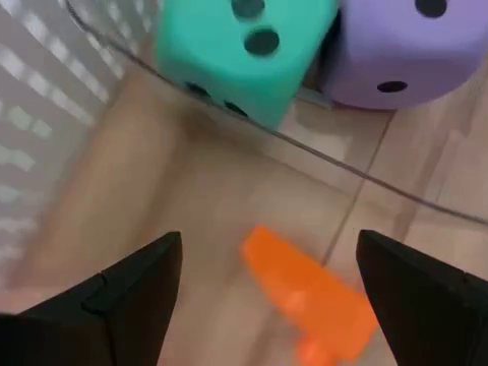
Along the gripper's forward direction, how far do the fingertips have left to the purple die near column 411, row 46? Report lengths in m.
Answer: Approx. 0.086 m.
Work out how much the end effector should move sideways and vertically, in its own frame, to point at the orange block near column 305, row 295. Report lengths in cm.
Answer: It's 2.8 cm to the right and 7.3 cm down in the gripper's frame.
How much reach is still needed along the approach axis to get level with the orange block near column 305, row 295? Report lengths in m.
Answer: Approximately 0.066 m.
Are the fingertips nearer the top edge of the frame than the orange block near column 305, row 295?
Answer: Yep.
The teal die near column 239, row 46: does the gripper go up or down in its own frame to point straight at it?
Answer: For pointing at the teal die near column 239, row 46, the required vertical shift in the tool frame is up.
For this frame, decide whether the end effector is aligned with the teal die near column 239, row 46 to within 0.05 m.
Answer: Nope.
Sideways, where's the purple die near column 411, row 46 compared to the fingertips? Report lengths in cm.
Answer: Approximately 7.6 cm to the right.
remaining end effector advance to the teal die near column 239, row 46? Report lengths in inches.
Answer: The teal die near column 239, row 46: 2.9 in.
